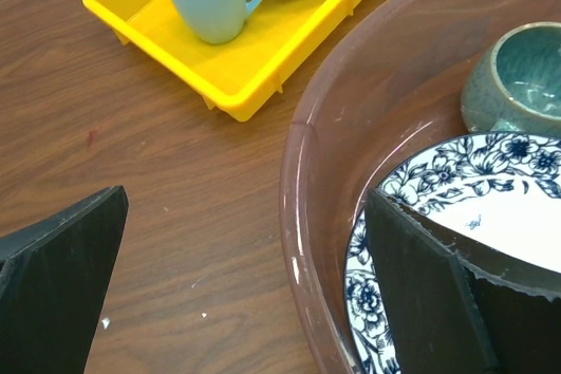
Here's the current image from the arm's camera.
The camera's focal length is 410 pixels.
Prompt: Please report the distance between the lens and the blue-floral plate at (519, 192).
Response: 28.4 cm

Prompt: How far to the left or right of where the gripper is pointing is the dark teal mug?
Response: 25.6 cm right

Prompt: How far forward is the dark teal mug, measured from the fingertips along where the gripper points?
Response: 20.0 cm

